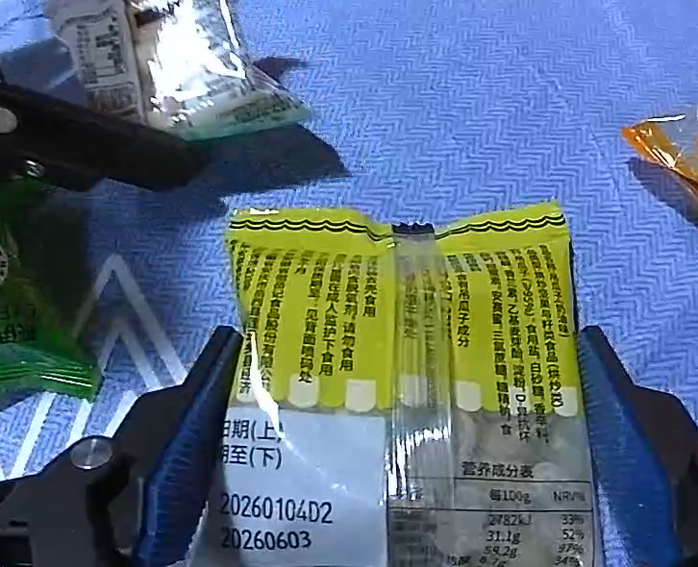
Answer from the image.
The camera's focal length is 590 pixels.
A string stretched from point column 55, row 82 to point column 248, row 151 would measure 9 centimetres.
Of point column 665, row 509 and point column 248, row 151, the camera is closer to point column 665, row 509.
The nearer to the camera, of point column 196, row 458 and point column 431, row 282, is point column 196, row 458.
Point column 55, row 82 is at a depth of 19 centimetres.
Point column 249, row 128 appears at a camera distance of 15 centimetres.
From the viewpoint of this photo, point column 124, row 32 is 14 centimetres away.
